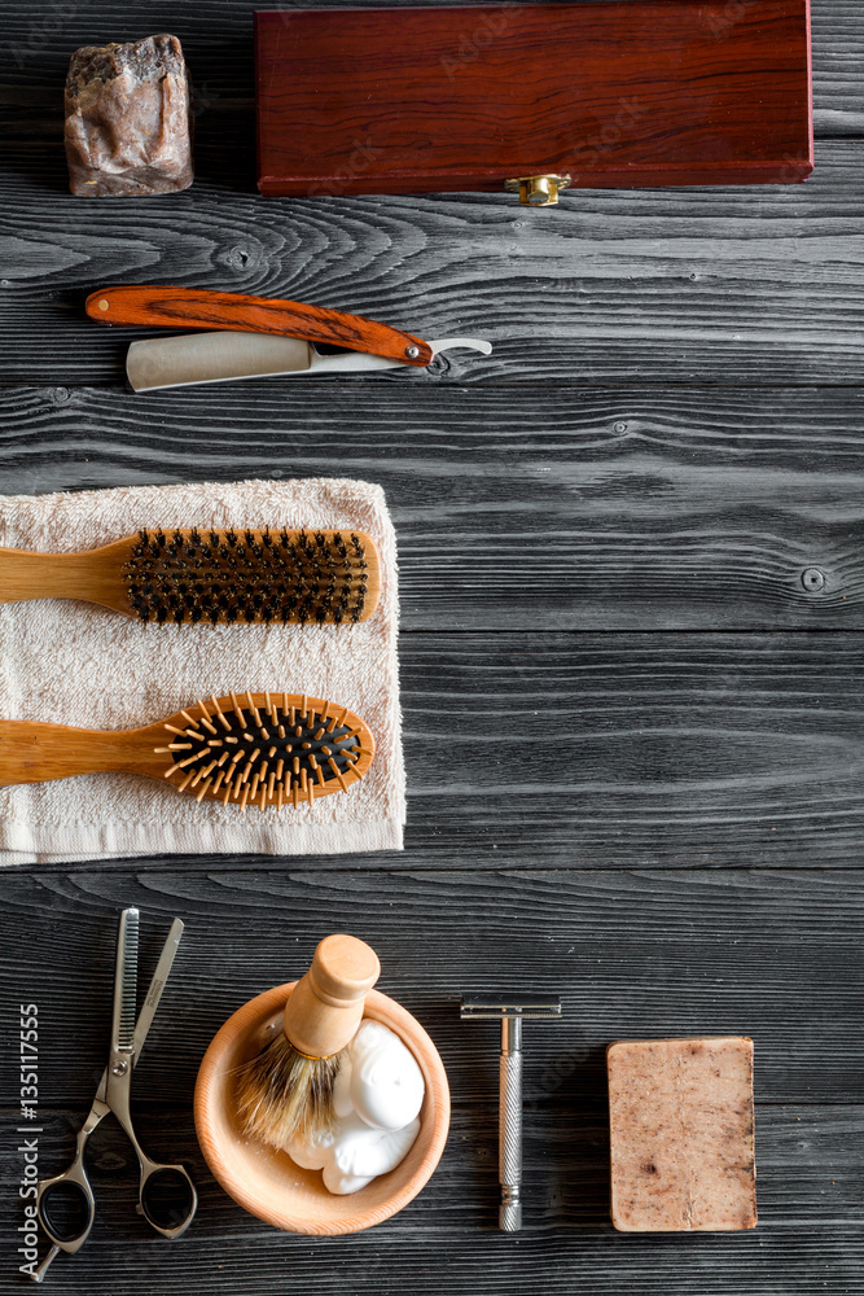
Input: How far from the camera would you say the scissor handle ring near x=83, y=1195 is? Answer in a sentence.
Output: It's roughly 60 cm from the lens.
Input: Tell me how far into the scene the spot at pixel x=31, y=410 sits, measured from the camera. Answer in a sentence.
Output: I'd estimate 63 cm.
Input: What's the range from the camera to the barber scissors near x=113, y=1095? Tell me briefly.
Output: Around 61 cm.
Input: Give me the range from the camera to the wooden shaving bowl. Tell me briefly.
Output: Looks like 57 cm.
Input: From where this photo was taken, how far away is the safety razor? Tell me briefly.
Output: Somewhere near 60 cm.
Input: Which is closer to where the photo was taken from, the shaving brush near x=308, y=1045 or the spot at pixel x=785, y=827? Answer in a sentence.
Output: I'd say the shaving brush near x=308, y=1045.
Input: How much distance lies between the safety razor near x=509, y=1090 and the barber scissors near x=113, y=1095, point to point? Tell me briefly.
Output: About 17 cm, straight-line.
